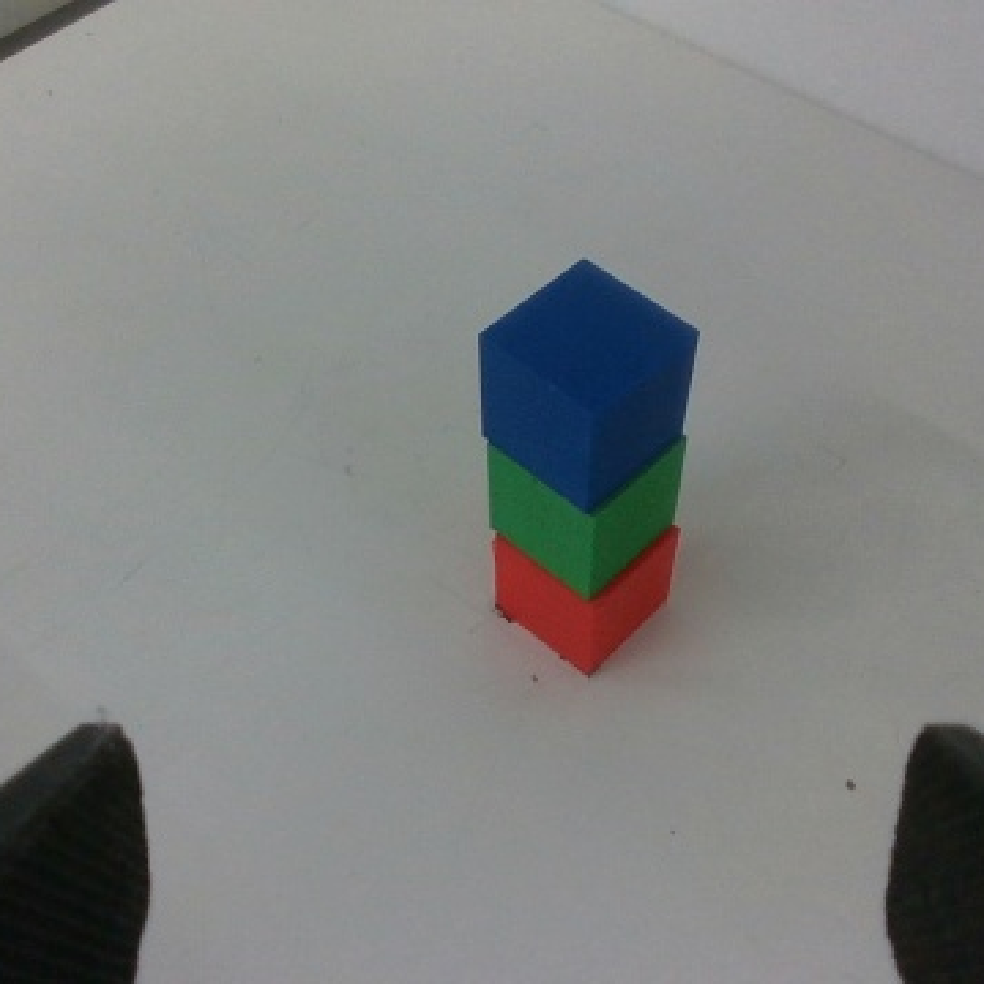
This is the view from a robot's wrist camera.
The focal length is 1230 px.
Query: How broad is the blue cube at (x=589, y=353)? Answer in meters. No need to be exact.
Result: 0.07 m.
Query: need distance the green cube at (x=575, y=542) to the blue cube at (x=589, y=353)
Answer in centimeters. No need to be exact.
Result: 7 cm.
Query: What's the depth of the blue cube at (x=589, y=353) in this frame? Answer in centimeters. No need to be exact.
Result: 38 cm.
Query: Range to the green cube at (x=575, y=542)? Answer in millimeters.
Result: 423 mm.
